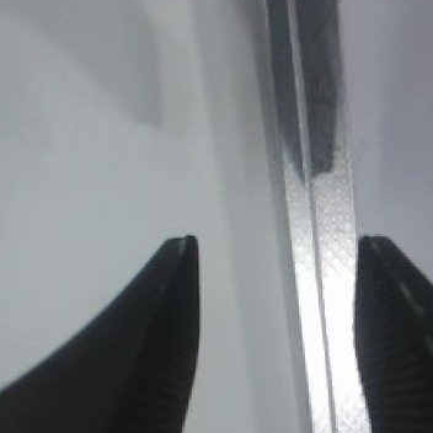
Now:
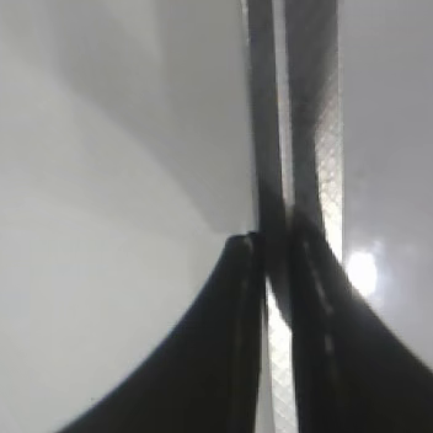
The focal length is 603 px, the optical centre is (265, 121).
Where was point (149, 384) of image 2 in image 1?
on the gripper
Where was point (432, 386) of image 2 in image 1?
on the gripper
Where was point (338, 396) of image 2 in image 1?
on the gripper
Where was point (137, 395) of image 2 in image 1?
on the gripper
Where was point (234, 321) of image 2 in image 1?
on the gripper
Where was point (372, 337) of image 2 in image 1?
on the gripper
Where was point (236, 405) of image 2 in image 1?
on the gripper
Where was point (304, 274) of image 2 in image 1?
on the gripper
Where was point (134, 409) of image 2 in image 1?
on the gripper
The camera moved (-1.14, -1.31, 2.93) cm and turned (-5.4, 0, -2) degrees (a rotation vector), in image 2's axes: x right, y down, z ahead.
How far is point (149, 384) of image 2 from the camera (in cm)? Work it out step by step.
Same point in image 1: it moves with the camera, so can't triangulate
Depth by eye ~ 7.1 cm
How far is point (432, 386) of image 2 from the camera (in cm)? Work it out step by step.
Same point in image 1: it moves with the camera, so can't triangulate
Depth by eye ~ 7.0 cm
